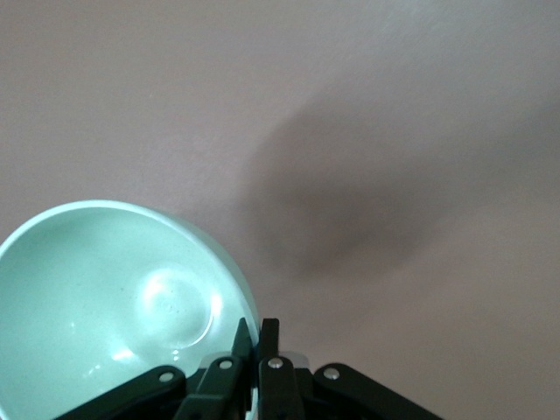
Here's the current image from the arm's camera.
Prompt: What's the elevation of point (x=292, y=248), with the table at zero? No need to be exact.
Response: Its height is 0.00 metres.

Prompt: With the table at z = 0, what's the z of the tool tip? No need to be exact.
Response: The drop is 0.12 metres.

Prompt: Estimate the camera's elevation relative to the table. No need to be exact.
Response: The camera is at 0.25 metres.

